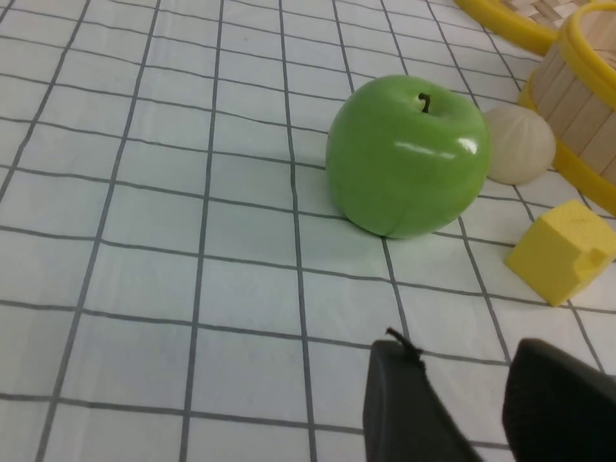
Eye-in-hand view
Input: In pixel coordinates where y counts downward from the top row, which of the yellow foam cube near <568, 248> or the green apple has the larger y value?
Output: The yellow foam cube.
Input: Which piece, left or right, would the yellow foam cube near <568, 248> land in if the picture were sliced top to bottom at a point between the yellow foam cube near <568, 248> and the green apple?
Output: Right.
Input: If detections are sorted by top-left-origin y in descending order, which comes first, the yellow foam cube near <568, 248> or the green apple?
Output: The yellow foam cube.
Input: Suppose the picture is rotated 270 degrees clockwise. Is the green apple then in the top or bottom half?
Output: Top.
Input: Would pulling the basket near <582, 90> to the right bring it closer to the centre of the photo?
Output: No.
